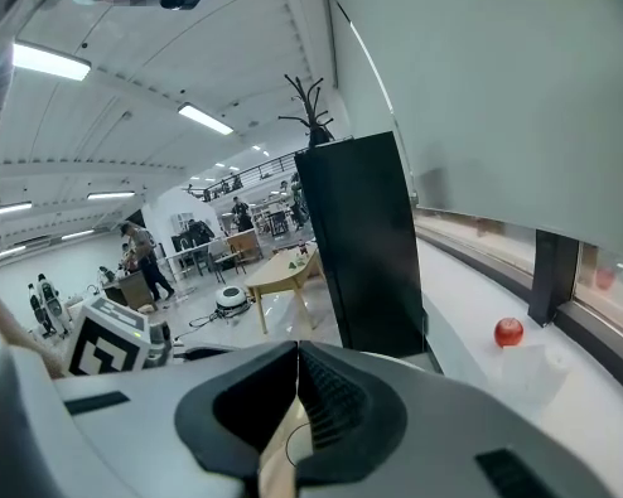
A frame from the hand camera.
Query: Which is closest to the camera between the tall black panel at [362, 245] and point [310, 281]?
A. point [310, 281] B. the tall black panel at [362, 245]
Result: B.
